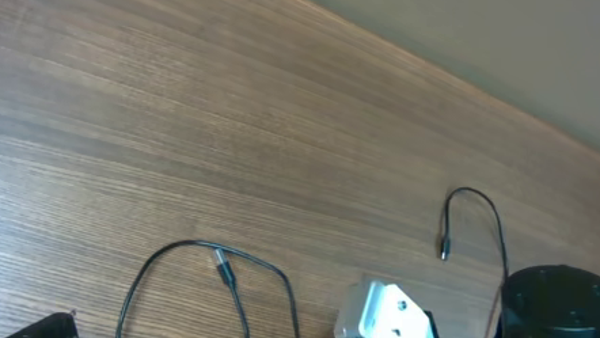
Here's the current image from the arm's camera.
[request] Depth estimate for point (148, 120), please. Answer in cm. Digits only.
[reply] 37.6
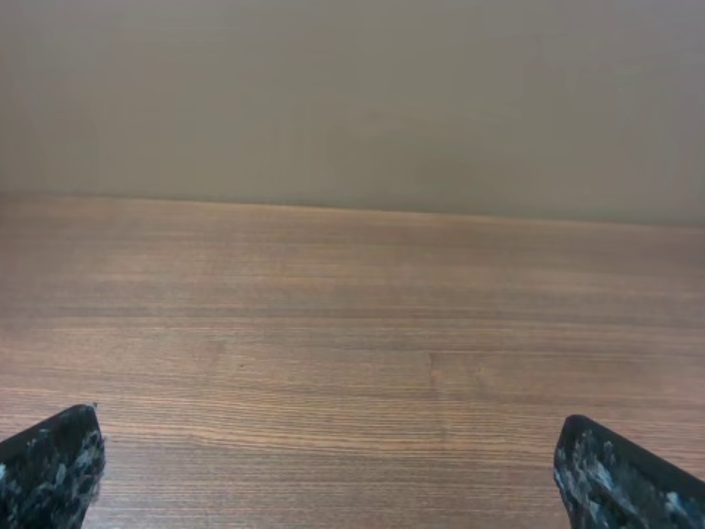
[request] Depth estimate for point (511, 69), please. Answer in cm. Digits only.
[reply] 56.0
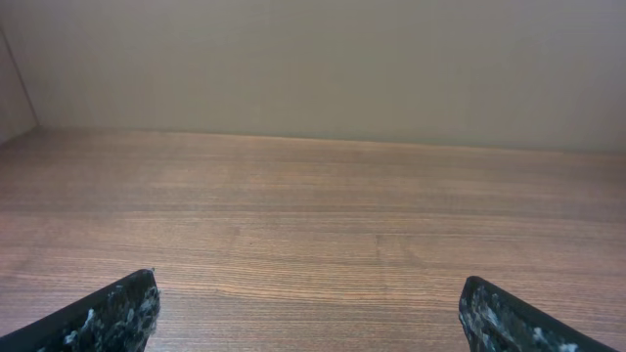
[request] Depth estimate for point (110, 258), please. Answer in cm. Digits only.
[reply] 33.1
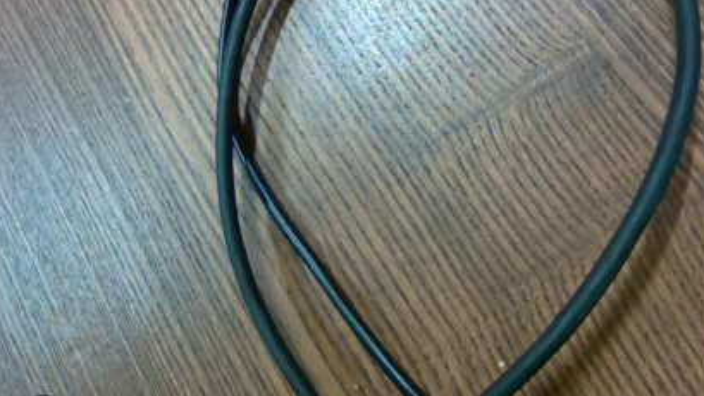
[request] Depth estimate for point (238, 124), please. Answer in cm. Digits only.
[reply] 14.3
